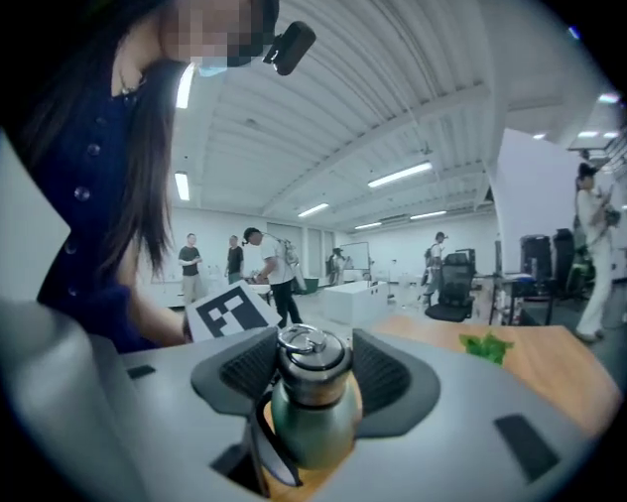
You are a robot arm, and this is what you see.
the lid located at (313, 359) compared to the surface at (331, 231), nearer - The lid located at (313, 359).
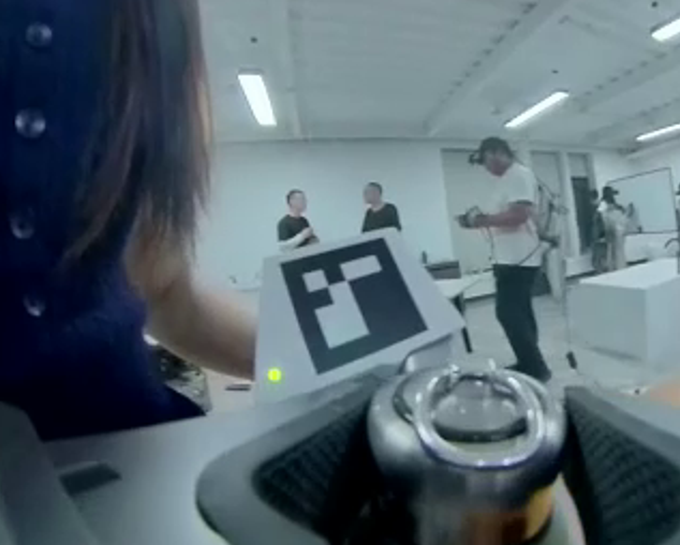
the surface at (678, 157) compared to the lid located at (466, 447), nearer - The lid located at (466, 447).
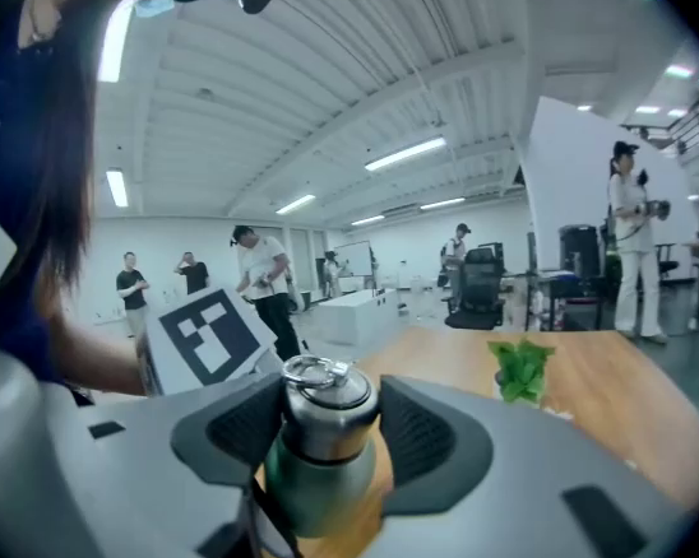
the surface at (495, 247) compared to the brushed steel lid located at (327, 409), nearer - The brushed steel lid located at (327, 409).
